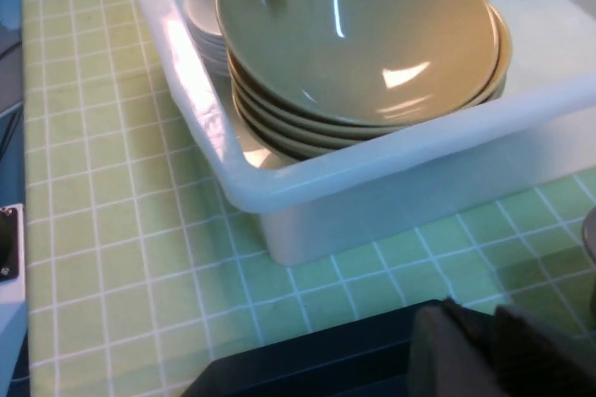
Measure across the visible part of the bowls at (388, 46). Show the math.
True size ≈ 20.2 cm
Endpoints: (228, 46), (498, 46)
Size in the image = 498 - 228 = 270 px
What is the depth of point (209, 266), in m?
0.485
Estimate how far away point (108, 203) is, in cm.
53.6
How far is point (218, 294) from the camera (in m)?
0.468
